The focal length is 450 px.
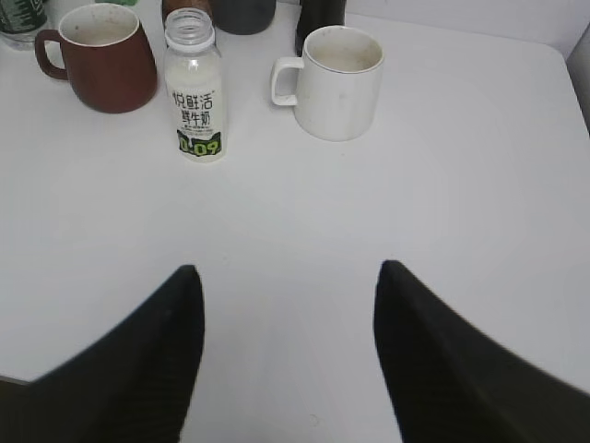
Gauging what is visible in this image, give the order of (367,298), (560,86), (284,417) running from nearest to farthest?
1. (284,417)
2. (367,298)
3. (560,86)

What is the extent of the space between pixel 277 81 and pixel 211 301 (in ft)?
0.945

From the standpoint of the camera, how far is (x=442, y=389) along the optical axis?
3.20 inches

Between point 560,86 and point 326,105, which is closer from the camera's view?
point 326,105

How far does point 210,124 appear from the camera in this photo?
0.412 m

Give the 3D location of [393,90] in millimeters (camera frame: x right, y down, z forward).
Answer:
(115, -137, 543)

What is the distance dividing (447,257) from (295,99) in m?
0.224

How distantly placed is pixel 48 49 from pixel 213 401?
44.8 centimetres

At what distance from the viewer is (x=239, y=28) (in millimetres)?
581

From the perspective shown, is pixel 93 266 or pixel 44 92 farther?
pixel 44 92

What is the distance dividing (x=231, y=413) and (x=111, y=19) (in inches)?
15.83

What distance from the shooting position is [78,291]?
14.34 inches

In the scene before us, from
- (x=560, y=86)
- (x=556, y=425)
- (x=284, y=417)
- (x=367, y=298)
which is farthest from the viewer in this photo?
(x=560, y=86)

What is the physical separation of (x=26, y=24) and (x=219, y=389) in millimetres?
460

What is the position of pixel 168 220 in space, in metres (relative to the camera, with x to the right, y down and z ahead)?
(-0.116, 0.013, 0.410)

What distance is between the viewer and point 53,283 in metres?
0.366

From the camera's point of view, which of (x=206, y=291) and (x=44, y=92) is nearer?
(x=206, y=291)

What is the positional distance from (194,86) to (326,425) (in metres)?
0.280

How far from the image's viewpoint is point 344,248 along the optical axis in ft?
1.330

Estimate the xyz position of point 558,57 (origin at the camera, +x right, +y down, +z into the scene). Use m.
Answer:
(0.349, -0.197, 0.609)

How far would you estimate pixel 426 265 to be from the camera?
1.319ft

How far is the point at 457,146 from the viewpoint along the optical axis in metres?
0.495

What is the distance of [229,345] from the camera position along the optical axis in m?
0.347
